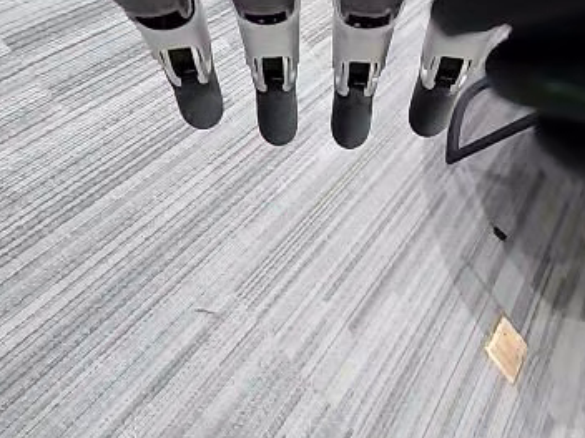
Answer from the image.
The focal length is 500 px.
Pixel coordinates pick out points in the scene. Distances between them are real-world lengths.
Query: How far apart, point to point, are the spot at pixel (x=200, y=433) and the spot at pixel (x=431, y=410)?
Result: 39.3 cm
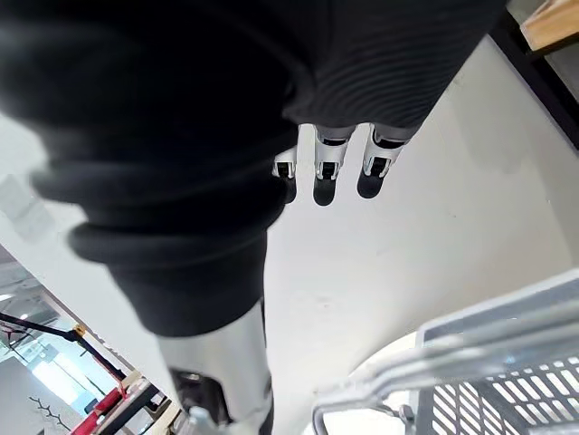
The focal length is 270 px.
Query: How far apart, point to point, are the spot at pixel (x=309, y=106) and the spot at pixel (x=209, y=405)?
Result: 9.6 cm
